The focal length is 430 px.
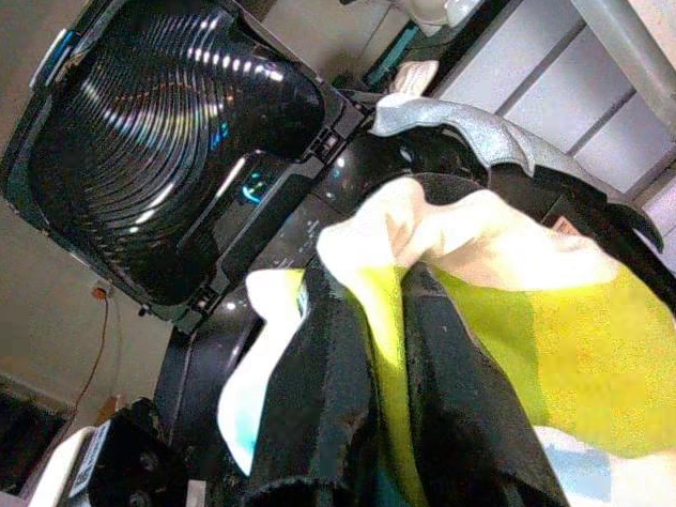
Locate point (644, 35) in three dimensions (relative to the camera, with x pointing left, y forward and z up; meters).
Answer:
(-0.179, 0.252, 0.127)

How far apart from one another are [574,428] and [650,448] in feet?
0.052

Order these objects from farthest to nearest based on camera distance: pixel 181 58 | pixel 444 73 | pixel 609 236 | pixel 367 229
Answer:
pixel 444 73 > pixel 181 58 > pixel 609 236 > pixel 367 229

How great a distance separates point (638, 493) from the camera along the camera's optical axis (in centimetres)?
9.4

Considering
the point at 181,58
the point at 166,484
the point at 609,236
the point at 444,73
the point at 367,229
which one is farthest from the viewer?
the point at 444,73

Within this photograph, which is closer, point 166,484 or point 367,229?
point 367,229

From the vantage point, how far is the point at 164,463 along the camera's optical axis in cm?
17.0

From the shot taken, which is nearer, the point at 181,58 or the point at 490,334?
the point at 490,334

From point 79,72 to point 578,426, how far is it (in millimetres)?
777

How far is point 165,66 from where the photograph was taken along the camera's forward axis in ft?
2.077

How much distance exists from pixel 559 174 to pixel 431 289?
35.0 cm

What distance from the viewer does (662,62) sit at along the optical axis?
0.857 feet

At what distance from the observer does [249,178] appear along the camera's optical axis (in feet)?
2.200

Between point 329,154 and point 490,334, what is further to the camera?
point 329,154

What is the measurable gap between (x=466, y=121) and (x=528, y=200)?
8.9 cm

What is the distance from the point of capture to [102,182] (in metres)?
0.673

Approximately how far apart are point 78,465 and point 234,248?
58.1 centimetres

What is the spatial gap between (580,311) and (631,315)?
13mm

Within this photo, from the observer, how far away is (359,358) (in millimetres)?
62

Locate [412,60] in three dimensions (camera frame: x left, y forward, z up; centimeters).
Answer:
(-20.9, 121.3, 54.5)

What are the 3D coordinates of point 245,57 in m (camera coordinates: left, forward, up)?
(0.136, 0.628, 0.287)

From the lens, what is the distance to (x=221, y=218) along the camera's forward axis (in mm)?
699

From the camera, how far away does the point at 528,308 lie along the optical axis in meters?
0.109
